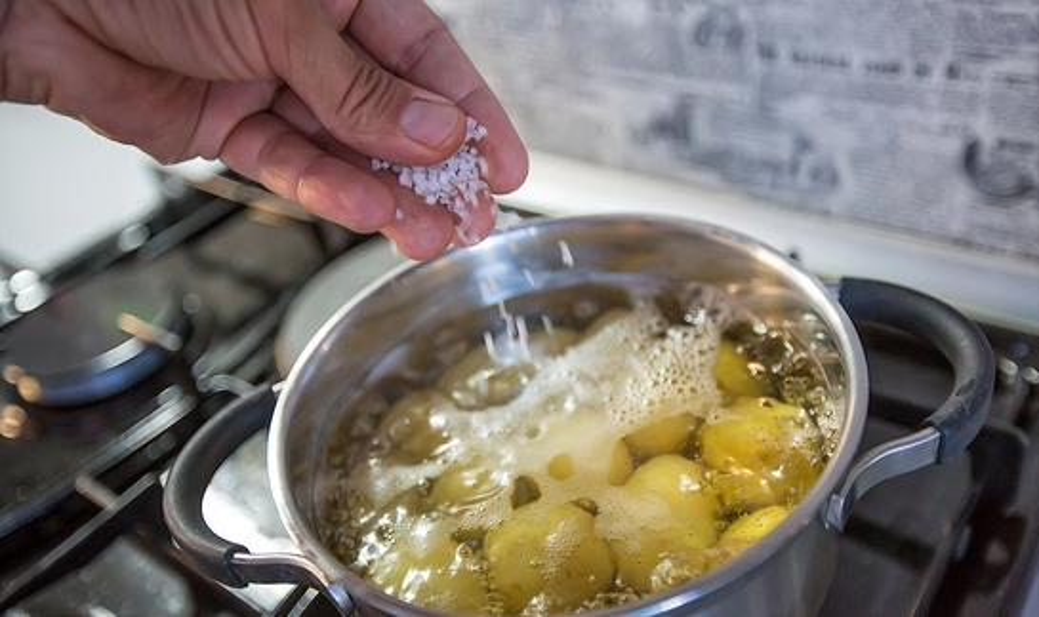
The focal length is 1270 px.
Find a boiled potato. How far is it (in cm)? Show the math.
Pixel: (664, 524)
Endpoints: (643, 593), (685, 459)
Size in pixels = √((685 − 643)² + (593 − 459)²) = 140 px
Physical size ≈ 4.9 cm
Distance from the camera = focal length × physical size ÷ size in pixels = 1270 × 4.9 ÷ 140 = 44.5 cm
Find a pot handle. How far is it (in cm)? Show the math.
Pixel: (944, 417)
Endpoints: (843, 528), (933, 298)
Size in pixels = √((933 − 843)² + (528 − 298)²) = 247 px
Physical size ≈ 8.2 cm
Distance from the camera = focal length × physical size ÷ size in pixels = 1270 × 8.2 ÷ 247 = 42.2 cm
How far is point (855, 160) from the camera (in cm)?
53.9
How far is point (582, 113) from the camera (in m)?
0.623
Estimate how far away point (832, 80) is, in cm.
52.4
